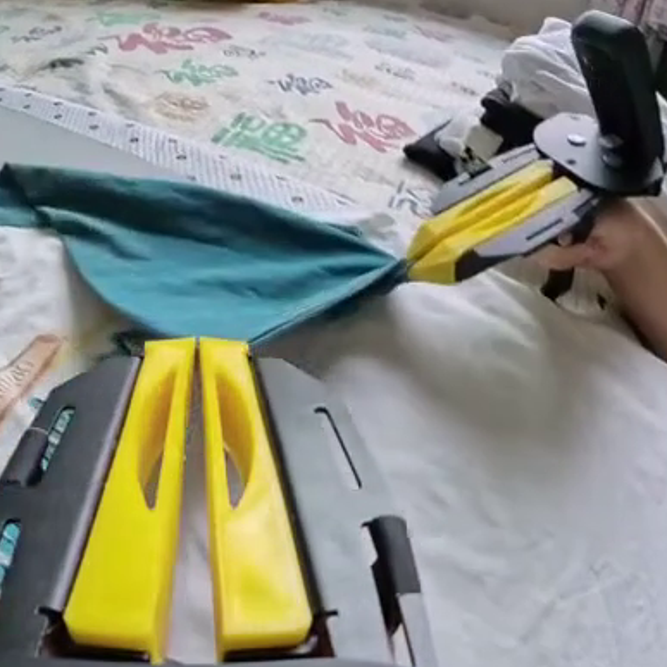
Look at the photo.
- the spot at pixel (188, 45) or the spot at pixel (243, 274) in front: spot at pixel (243, 274)
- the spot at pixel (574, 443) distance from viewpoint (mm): 359
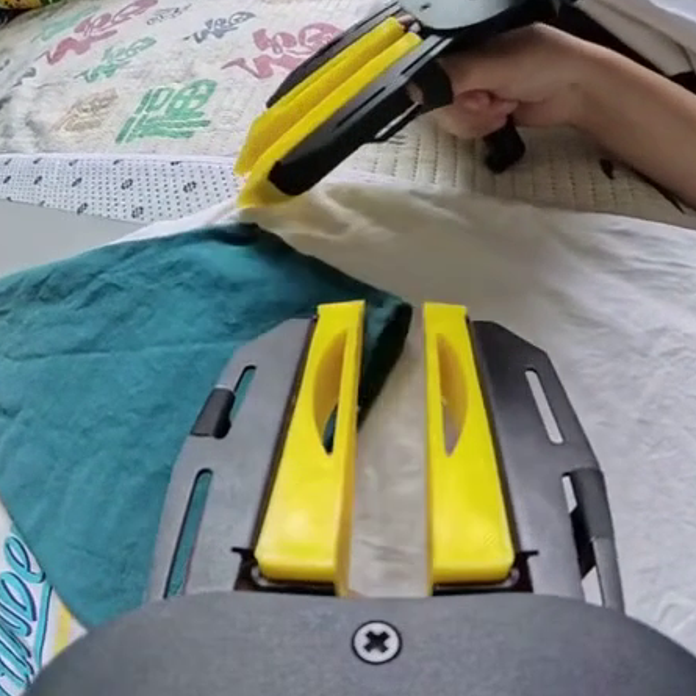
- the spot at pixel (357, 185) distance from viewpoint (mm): 310
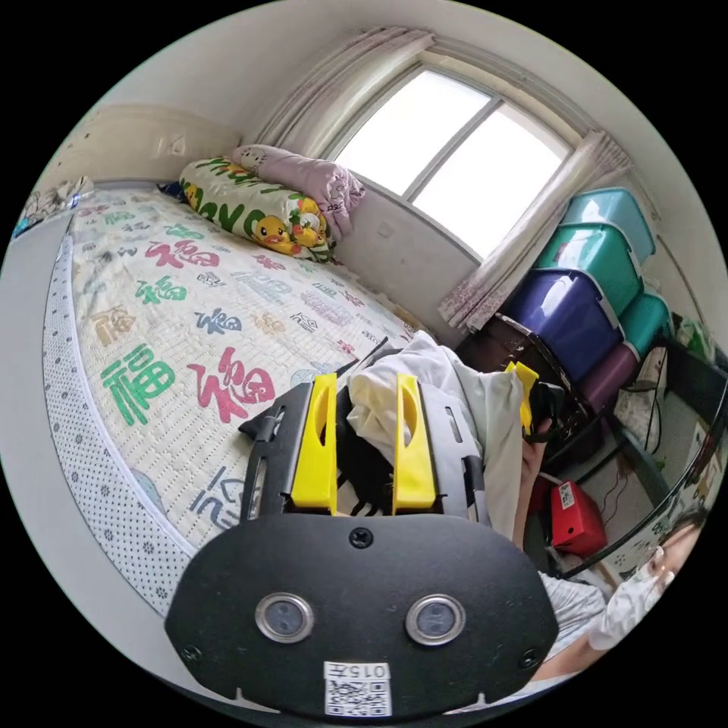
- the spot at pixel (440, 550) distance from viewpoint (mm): 42
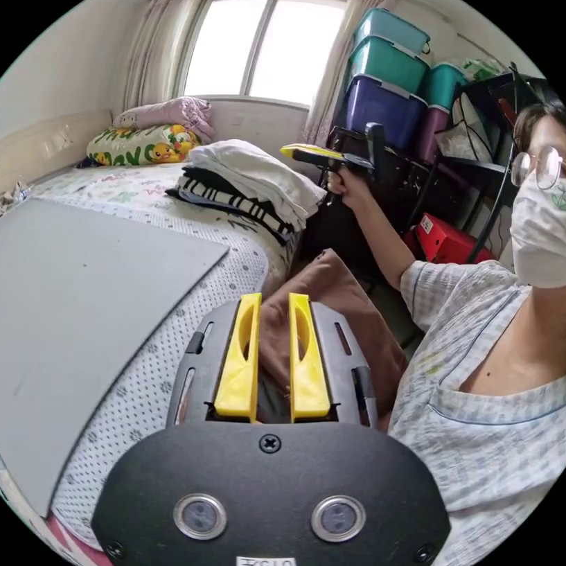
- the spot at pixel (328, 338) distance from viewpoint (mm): 89
